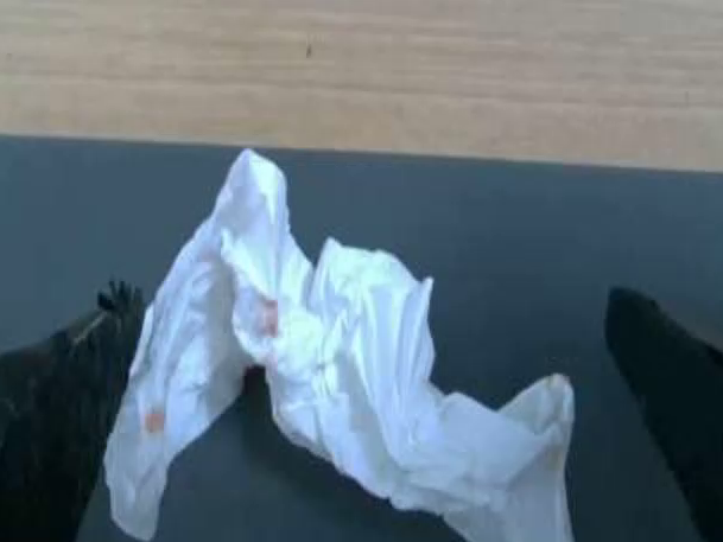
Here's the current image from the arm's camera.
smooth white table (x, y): smooth white table not visible
